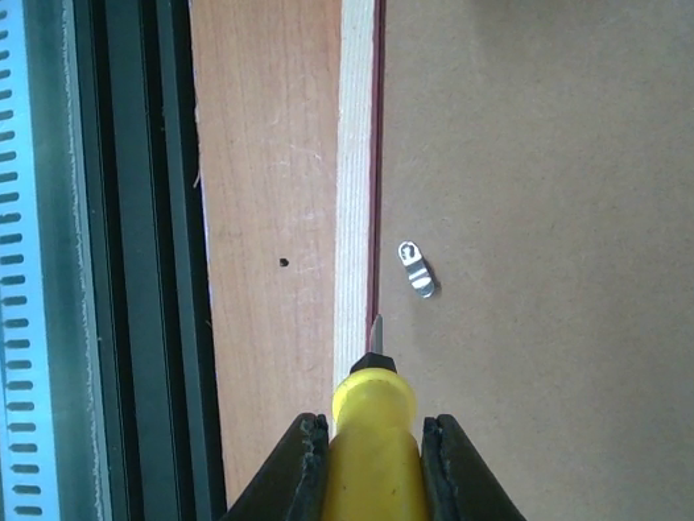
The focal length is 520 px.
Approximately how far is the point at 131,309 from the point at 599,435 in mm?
216

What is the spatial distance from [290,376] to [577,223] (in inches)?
5.37

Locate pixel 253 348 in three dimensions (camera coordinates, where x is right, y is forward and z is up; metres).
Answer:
(-0.043, 0.239, -0.041)

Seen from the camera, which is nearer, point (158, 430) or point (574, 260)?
point (574, 260)

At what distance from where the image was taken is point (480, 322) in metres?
0.201

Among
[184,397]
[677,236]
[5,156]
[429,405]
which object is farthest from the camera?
[5,156]

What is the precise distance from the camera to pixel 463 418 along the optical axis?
20.3 centimetres

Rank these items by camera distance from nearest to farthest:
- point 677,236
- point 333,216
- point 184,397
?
1. point 677,236
2. point 333,216
3. point 184,397

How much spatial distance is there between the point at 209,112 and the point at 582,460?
219 mm

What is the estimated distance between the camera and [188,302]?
0.248 m

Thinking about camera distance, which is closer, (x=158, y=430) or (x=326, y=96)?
(x=326, y=96)

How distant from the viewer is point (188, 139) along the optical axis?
0.249 metres

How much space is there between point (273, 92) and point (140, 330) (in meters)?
0.131

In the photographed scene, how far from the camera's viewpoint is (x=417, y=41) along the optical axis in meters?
0.210

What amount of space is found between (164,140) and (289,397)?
0.450 feet

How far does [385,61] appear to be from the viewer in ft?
0.700

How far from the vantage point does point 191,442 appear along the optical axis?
249mm

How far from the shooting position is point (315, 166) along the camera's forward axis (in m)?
0.230

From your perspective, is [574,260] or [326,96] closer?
[574,260]

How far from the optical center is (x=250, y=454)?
24.0 centimetres

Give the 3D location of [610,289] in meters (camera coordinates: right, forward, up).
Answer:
(0.097, 0.186, -0.011)

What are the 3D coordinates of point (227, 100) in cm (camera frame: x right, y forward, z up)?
(-5.6, 24.3, 7.5)

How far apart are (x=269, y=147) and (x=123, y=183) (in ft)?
0.262
